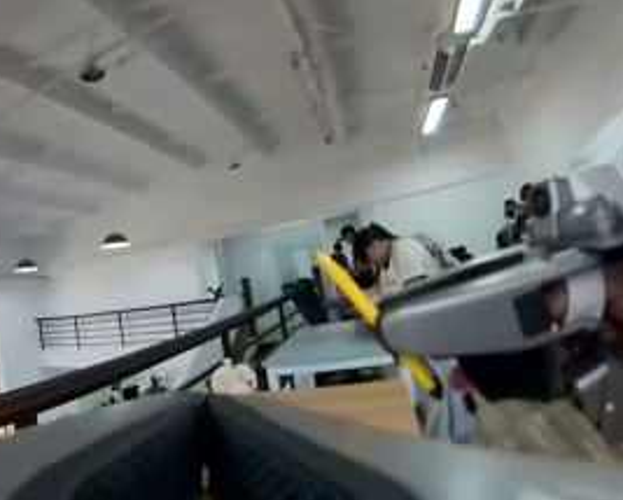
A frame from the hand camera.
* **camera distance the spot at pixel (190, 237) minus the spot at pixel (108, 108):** 2.62 meters.
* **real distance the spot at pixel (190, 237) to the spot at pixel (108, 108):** 3.13 meters.
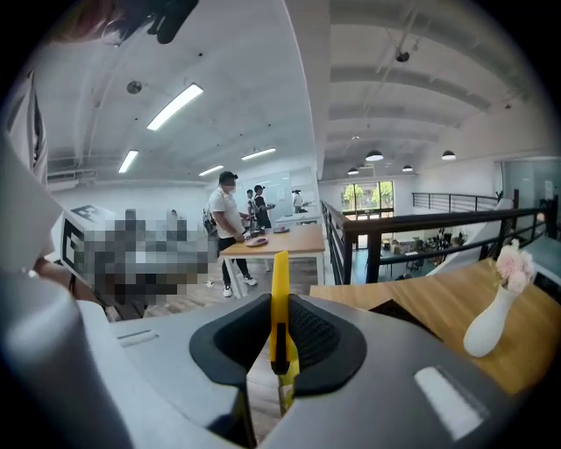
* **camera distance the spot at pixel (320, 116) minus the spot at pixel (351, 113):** -1.67 meters.
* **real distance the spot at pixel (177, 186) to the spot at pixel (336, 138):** 6.95 meters.
